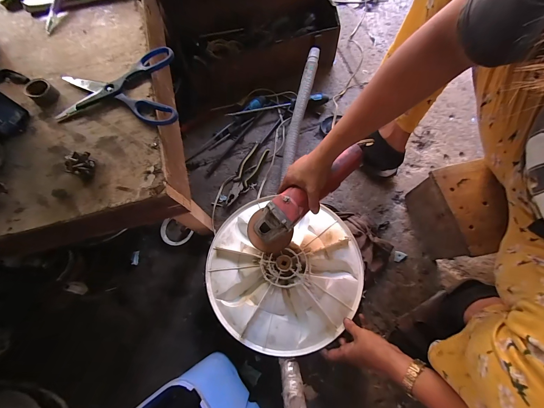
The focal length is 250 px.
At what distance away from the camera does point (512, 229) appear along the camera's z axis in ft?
1.252

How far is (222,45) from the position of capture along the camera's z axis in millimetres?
722

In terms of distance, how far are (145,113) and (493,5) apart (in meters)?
0.412

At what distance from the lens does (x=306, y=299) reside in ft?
1.643

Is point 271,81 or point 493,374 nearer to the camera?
point 493,374

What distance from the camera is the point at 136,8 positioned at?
17.61 inches

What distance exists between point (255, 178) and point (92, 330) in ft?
1.835

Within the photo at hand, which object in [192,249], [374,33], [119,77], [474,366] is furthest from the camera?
[374,33]

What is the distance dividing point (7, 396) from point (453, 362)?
0.803 metres

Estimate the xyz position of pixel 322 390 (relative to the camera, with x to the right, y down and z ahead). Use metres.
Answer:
(0.107, 0.395, 0.522)

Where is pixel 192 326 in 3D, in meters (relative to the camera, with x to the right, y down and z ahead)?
(-0.181, 0.281, 0.565)

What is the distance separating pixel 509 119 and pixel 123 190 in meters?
0.562

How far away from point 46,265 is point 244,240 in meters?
0.432

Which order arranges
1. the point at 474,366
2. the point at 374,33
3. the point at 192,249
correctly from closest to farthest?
the point at 474,366
the point at 192,249
the point at 374,33

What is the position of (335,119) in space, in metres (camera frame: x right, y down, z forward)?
(0.183, -0.241, 0.709)

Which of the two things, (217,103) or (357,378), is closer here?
(357,378)

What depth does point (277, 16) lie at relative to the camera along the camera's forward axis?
0.796m

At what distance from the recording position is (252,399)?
0.489 meters

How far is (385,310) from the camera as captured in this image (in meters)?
0.557

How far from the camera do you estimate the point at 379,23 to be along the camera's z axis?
89.8 cm

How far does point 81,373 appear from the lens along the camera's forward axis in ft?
1.851

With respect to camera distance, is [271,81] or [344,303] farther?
[271,81]

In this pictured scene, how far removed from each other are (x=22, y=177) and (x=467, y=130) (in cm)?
98.9
